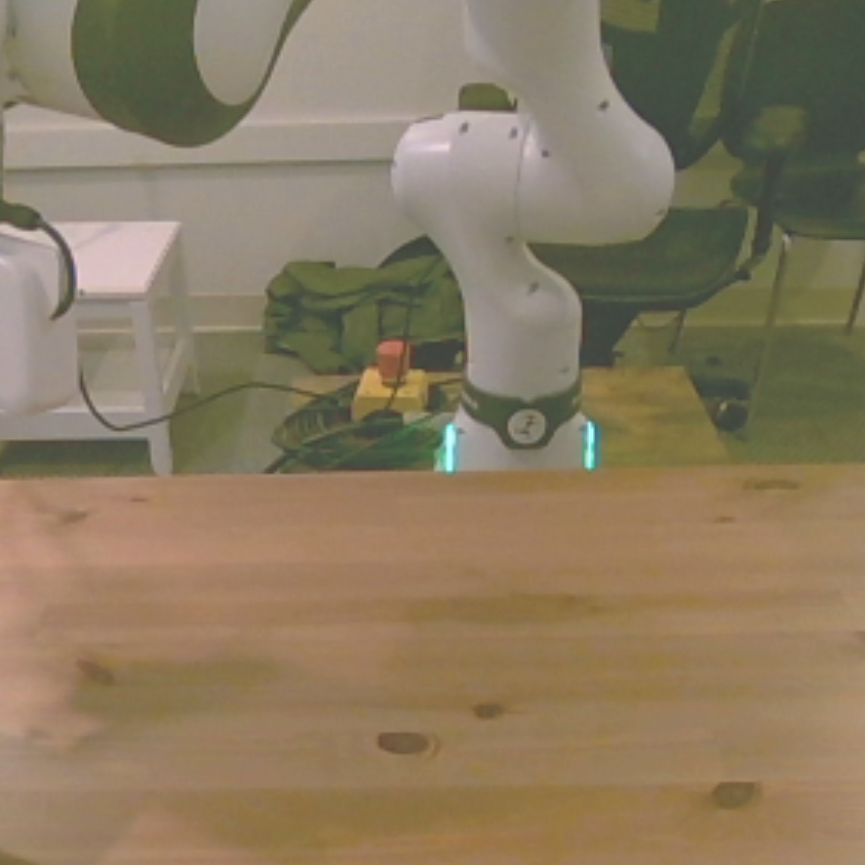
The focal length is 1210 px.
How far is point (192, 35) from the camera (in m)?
0.54
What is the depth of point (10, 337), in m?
0.56
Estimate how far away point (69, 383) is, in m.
0.58
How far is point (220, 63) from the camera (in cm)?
55.0
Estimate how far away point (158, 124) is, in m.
0.56
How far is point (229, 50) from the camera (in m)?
0.55
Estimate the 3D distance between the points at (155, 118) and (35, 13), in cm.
7.6
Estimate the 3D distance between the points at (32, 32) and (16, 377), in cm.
16.4
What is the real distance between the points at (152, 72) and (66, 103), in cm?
7.4
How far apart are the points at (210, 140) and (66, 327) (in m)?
0.12
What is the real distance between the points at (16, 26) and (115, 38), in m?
0.07
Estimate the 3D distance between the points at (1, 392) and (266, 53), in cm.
20.4
